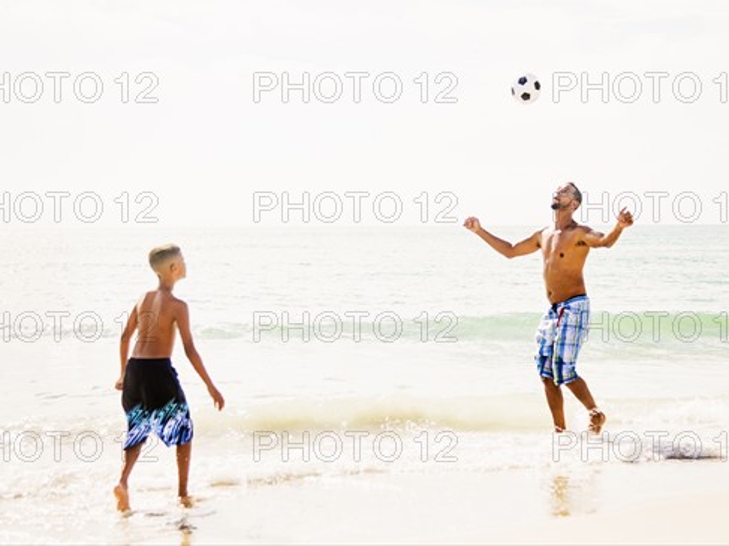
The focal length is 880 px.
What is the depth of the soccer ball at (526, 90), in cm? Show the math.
Opposite edges: (510, 89), (541, 89)
True size ≈ 29.9 cm
Size in pixels = 541 - 510 = 31 px
Distance from the camera = focal length · true size / size in pixels = 880 · 29.9 / 31 = 848.8 cm
